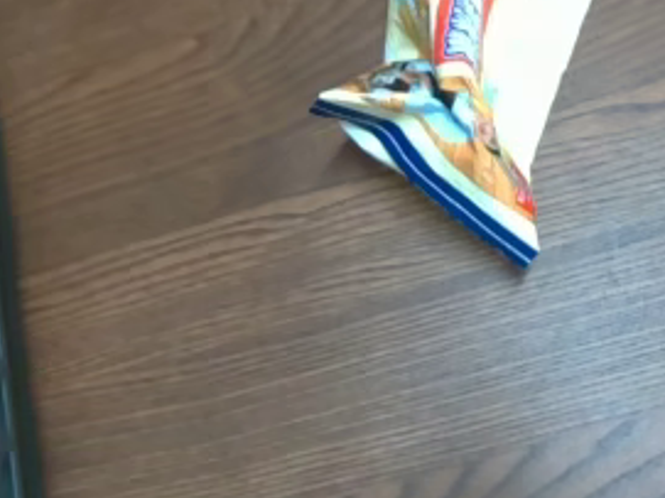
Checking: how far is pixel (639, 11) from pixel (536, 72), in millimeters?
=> It's about 73 millimeters.
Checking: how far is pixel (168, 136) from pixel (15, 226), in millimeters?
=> It's about 107 millimeters.
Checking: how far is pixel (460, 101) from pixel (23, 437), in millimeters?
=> It's about 283 millimeters.
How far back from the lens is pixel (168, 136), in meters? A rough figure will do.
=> Roughly 0.48 meters from the viewpoint.
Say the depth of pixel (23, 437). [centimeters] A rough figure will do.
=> Pixel (23, 437) sits about 43 centimeters away.
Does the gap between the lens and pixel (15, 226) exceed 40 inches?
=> No.
